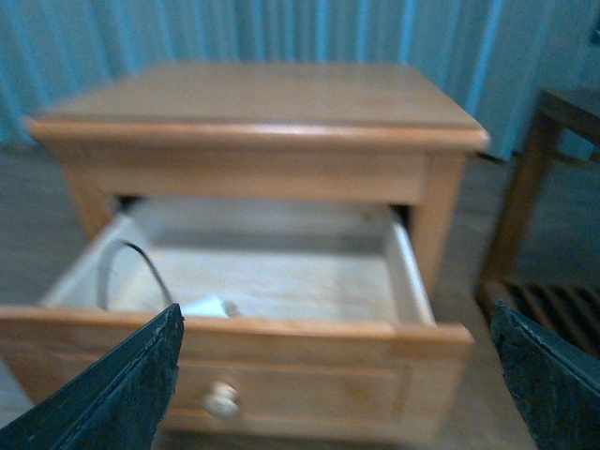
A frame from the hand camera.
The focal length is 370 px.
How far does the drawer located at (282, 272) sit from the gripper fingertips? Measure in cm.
approx. 38.5 centimeters
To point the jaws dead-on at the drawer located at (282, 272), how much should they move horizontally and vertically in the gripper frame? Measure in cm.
3.3 centimeters left, then 22.0 centimeters down
